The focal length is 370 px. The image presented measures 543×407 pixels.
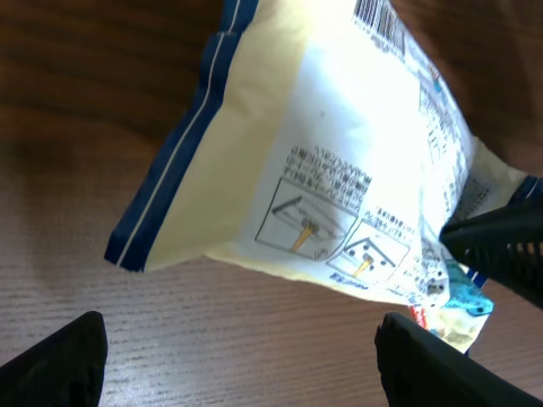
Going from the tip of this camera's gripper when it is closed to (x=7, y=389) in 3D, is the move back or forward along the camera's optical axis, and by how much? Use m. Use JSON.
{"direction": "back", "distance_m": 0.038}

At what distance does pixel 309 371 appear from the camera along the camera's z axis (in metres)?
0.20

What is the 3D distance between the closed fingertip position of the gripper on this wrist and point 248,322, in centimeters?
8.8

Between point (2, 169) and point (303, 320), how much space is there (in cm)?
15.3

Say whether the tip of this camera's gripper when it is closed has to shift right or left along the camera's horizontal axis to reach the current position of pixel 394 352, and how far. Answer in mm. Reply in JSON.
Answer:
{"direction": "right", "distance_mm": 37}

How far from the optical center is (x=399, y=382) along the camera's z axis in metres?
0.08

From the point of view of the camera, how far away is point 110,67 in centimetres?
14.2

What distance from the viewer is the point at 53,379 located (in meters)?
0.07

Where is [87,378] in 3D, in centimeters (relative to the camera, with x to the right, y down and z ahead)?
(-4.4, 4.2, 8.4)

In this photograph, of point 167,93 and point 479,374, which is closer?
point 479,374

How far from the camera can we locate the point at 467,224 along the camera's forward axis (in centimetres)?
19.3

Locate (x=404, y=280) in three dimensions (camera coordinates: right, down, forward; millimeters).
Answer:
(54, 32, 156)

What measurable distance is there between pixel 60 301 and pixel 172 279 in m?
0.05

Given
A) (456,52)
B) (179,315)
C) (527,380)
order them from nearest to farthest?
(179,315), (456,52), (527,380)

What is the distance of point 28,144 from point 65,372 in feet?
0.31

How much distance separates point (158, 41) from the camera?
150 mm

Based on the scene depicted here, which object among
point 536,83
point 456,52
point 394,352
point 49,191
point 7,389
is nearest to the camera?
point 7,389

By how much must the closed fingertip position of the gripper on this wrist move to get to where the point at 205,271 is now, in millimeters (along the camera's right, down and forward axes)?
(-21, -2, 73)

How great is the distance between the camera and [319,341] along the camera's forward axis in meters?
0.20

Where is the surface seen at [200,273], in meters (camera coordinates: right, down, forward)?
(-0.033, 0.032, 0.166)

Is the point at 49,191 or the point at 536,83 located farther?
the point at 536,83

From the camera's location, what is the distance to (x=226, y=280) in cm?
17.2

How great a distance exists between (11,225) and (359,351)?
184 millimetres

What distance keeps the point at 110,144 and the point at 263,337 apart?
4.59 inches

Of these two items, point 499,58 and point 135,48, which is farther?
point 499,58

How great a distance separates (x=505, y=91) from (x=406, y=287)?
0.17 metres

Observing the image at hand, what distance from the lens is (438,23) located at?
217 millimetres
